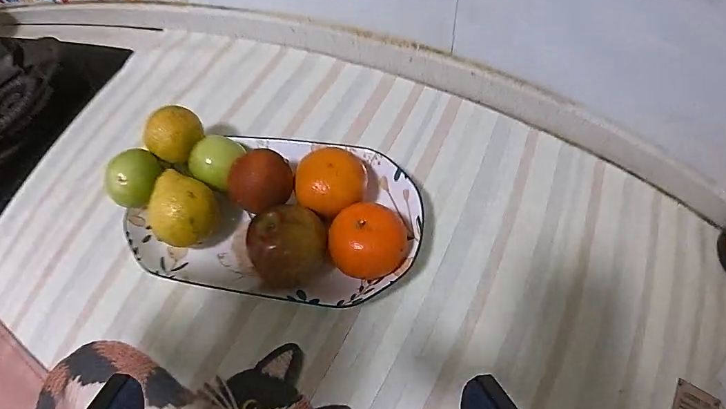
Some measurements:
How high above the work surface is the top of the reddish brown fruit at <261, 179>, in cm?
roughly 7.2 cm
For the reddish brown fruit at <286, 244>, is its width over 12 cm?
no
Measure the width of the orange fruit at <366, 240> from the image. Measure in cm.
roughly 6.1 cm
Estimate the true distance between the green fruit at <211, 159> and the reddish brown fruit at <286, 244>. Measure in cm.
roughly 11.6 cm
